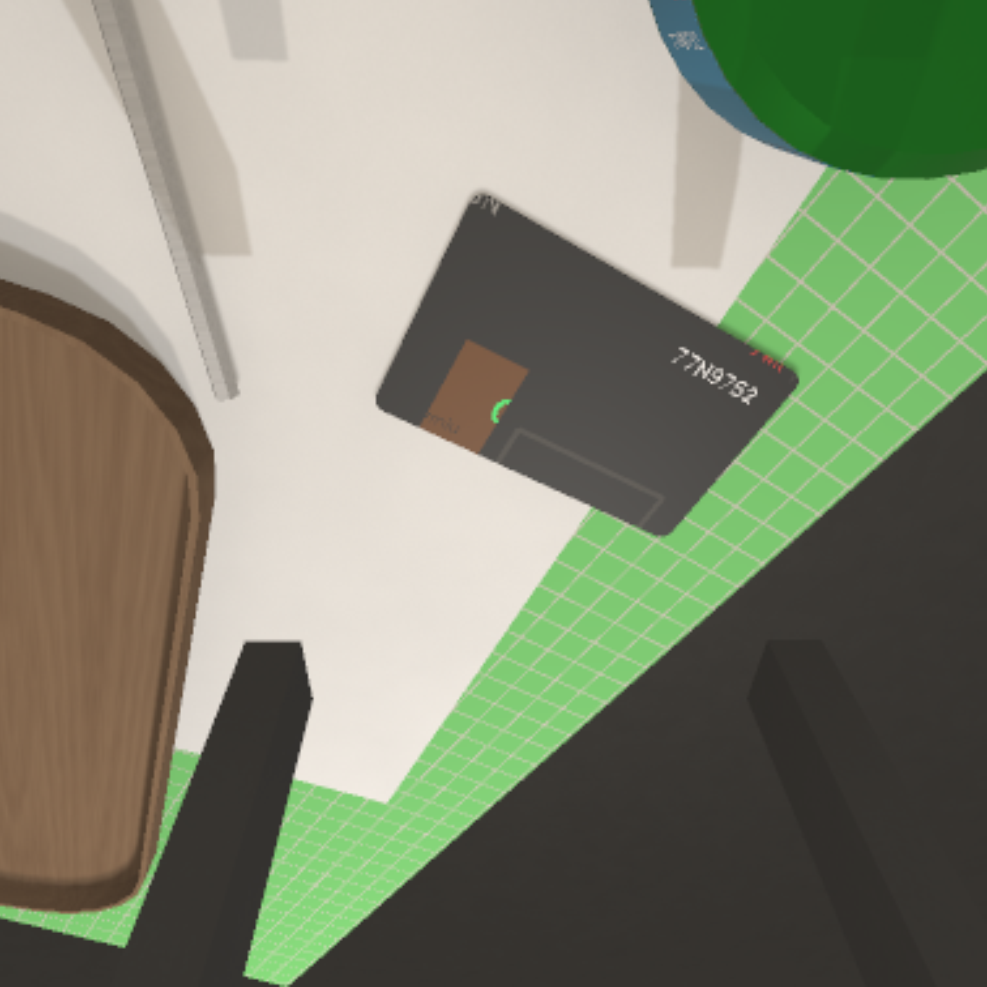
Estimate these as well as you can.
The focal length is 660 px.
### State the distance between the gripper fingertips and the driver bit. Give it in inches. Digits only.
4.5

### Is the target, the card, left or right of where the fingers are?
right

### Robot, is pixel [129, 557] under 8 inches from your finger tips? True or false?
True

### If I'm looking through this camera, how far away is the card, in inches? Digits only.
6.0

